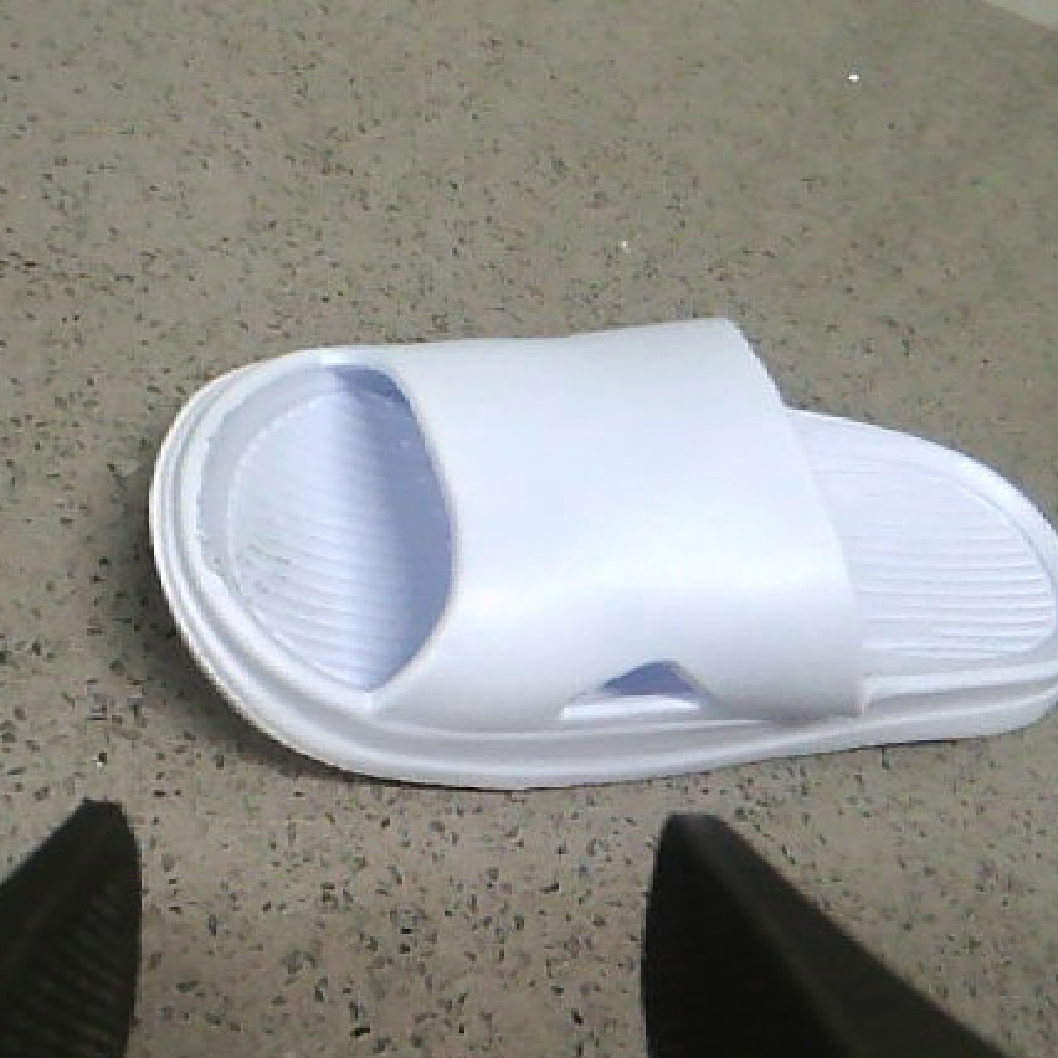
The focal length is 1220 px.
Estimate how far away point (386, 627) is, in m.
0.22
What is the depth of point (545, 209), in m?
0.35
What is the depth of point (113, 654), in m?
0.22
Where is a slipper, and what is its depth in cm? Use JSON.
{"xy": [473, 560], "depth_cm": 21.0}
